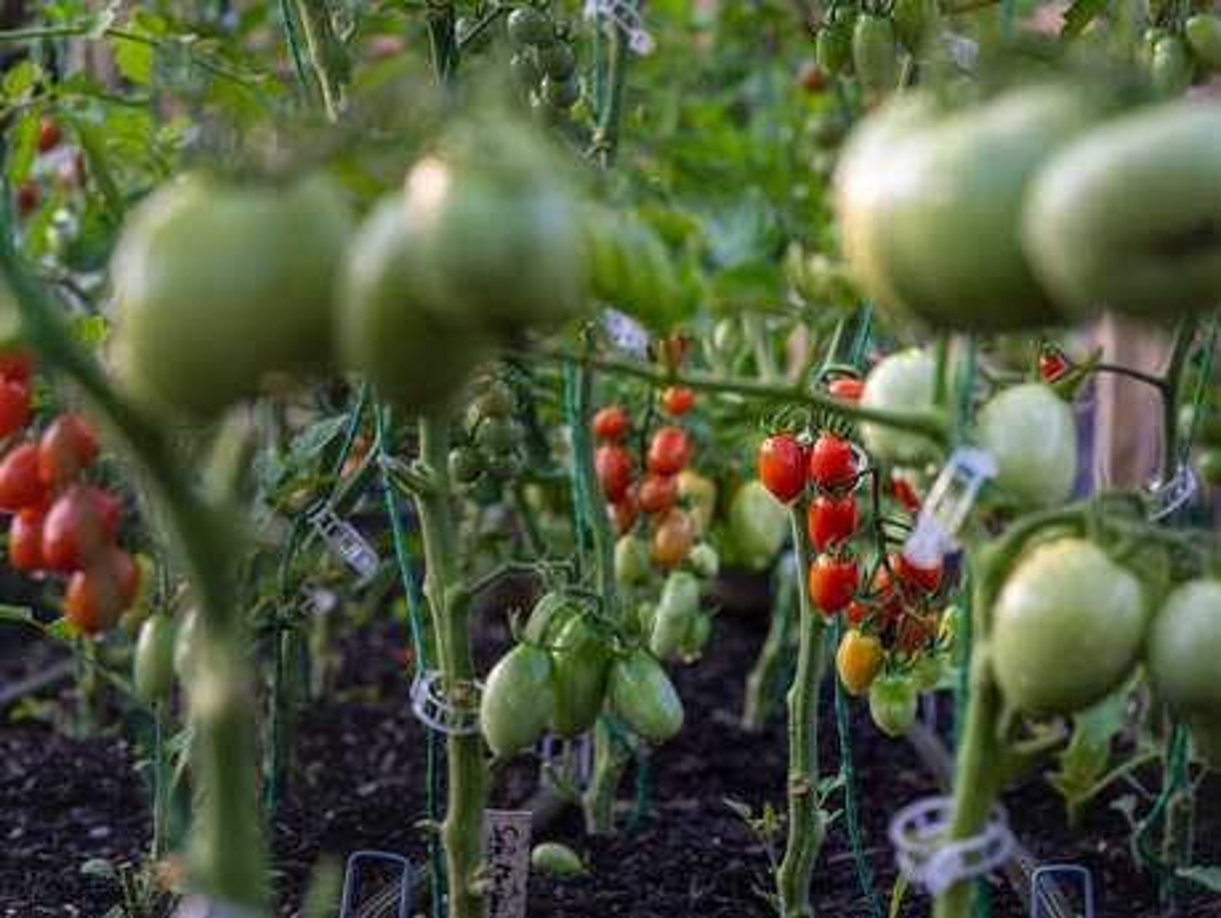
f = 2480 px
**Question:** The cluster of cherry tomatoes at pixel (653, 480): more than 220cm from the lens or not? Return a boolean.
**Answer:** false

**Question:** distance camera the plastic plant clip at pixel (948, 506)
**Answer:** 84.3cm

**Question:** Work out how far pixel (1185, 262) is from the camera's viewpoint.
**Answer:** 69.1cm

**Question:** Looking at this photo, what's the depth of the ripe red tomato at pixel (78, 528)?
**Answer:** 89.8cm

**Question:** how far is it the cluster of cherry tomatoes at pixel (653, 480) to the ripe red tomato at pixel (78, 528)
**Answer:** 68.3cm

**Question:** does the large green tomato at pixel (953, 206) exceed 100cm in distance from the camera
Return a boolean.
**Answer:** false

**Question:** Give me the difference in range between pixel (49, 110) and the unripe tomato at pixel (1065, 629), the first being farther.
**Answer:** 67.8cm

